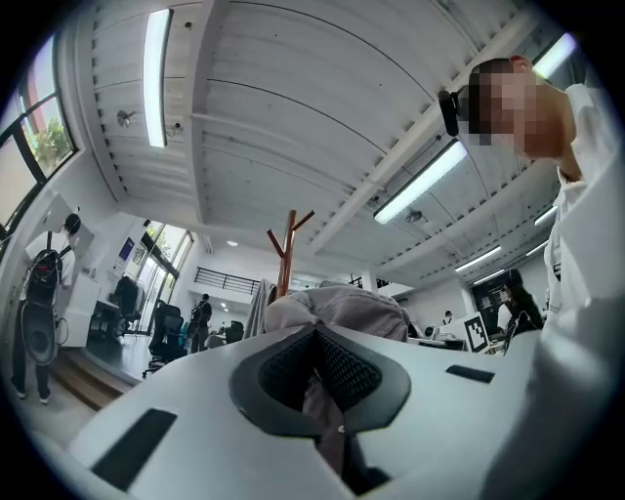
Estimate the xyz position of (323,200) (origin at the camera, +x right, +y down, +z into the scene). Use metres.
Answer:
(0.127, -0.679, 1.927)

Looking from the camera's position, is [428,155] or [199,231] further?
[199,231]

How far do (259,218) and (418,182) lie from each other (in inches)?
85.19

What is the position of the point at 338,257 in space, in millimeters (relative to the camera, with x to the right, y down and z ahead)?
(504, 136, 3062)

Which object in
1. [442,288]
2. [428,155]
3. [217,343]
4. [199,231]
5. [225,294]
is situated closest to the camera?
[428,155]

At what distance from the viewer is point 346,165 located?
1.473 meters

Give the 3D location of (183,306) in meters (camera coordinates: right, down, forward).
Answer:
(-5.630, 2.378, 4.881)

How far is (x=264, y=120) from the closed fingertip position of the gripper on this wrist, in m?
1.661

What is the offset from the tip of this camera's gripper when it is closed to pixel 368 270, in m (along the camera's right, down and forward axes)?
(1.246, 0.413, 3.168)

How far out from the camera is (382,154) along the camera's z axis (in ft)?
4.345

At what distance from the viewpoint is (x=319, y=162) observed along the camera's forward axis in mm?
1458

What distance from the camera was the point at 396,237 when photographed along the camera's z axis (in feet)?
8.458

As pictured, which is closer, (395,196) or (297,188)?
(395,196)

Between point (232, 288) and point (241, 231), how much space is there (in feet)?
18.236

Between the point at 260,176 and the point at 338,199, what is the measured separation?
1037 millimetres

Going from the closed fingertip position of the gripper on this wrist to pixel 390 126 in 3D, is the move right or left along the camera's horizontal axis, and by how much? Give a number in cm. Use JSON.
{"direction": "right", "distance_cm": 70.9}

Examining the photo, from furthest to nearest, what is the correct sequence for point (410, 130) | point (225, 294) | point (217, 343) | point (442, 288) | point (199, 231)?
point (225, 294) > point (442, 288) > point (217, 343) > point (199, 231) > point (410, 130)

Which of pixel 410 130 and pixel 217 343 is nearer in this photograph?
pixel 410 130

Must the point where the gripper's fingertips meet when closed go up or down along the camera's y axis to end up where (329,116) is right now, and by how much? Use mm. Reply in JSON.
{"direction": "up", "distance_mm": 1260}

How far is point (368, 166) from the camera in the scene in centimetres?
146.4

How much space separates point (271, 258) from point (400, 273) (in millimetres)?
5876

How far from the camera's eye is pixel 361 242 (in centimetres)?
273.9

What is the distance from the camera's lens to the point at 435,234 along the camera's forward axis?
2426mm

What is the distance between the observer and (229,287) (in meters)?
6.551

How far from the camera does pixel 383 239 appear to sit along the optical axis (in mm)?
2649

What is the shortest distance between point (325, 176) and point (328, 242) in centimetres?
135.2

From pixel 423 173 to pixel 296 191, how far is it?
1.433 meters
